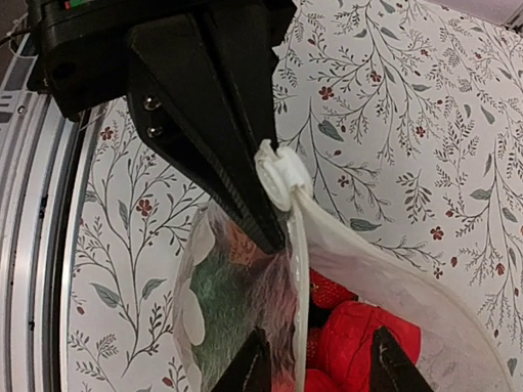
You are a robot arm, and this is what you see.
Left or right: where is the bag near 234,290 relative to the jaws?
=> Hmm, left.
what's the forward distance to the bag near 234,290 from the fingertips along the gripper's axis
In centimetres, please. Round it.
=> About 4 centimetres, forward only.
